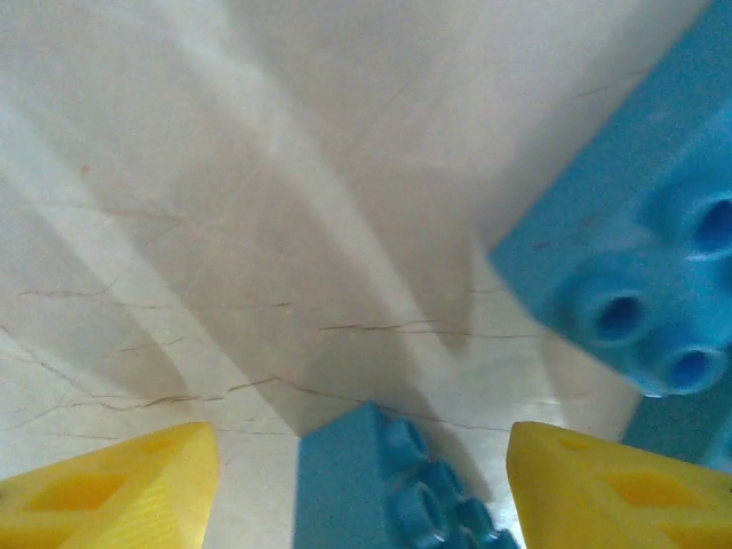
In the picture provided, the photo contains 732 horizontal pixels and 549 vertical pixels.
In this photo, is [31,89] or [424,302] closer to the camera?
[31,89]

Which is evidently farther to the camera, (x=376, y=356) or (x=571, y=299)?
(x=376, y=356)

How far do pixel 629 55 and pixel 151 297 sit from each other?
87mm

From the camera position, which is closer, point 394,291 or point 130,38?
point 130,38

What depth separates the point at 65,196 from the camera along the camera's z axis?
0.233 ft

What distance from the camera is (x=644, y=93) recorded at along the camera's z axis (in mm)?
67

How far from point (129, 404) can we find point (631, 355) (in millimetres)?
92

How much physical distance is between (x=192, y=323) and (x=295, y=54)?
1.97 inches

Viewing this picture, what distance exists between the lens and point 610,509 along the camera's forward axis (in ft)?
0.193

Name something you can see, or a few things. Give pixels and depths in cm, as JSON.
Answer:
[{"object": "small blue studded plastic brick", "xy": [343, 475], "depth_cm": 8.3}]

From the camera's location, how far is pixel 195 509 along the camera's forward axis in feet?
0.268

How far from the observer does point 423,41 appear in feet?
0.211

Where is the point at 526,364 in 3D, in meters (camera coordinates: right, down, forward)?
(0.035, 0.018, 0.093)

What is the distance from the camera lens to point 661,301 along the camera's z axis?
6.3cm

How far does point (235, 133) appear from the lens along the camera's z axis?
0.225ft

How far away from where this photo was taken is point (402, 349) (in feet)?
0.292

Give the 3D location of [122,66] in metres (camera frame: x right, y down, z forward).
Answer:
(-0.034, -0.030, 0.063)

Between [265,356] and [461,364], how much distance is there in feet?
0.129
